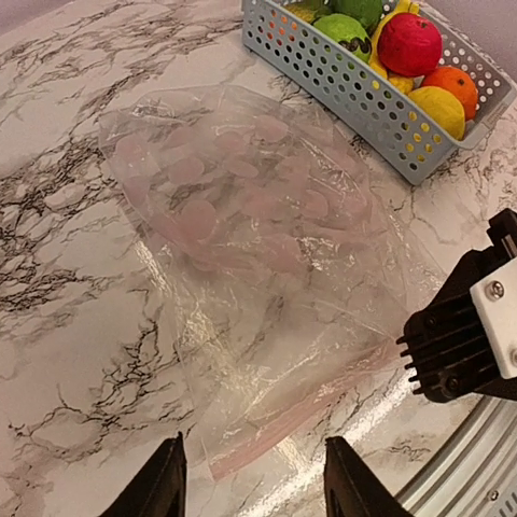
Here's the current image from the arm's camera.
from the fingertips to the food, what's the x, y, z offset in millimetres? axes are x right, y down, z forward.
(167, -289, 222)
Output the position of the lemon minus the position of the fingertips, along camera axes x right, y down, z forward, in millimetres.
(180, -208, 211)
